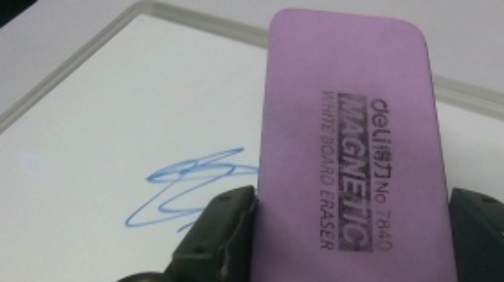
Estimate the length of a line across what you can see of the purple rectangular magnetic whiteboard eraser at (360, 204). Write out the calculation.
True size ≈ 4.5 cm
Endpoints: (260, 203), (447, 206)
Size in pixels = √((447 - 260)² + (206 - 203)²) = 187 px
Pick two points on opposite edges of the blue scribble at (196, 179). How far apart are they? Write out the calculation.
True size ≈ 7.4 cm
Endpoints: (137, 227), (237, 147)
Size in pixels = √((237 - 137)² + (227 - 147)²) = 128 px
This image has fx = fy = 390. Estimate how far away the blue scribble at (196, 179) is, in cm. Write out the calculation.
Distance from the camera = focal length · true size / size in pixels = 390 · 7.4 / 128 = 22.5 cm
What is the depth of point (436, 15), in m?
0.28
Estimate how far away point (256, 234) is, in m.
0.09
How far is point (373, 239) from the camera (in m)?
0.09
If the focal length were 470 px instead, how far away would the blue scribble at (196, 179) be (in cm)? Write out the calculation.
Distance from the camera = focal length · true size / size in pixels = 470 · 7.4 / 128 = 27.2 cm
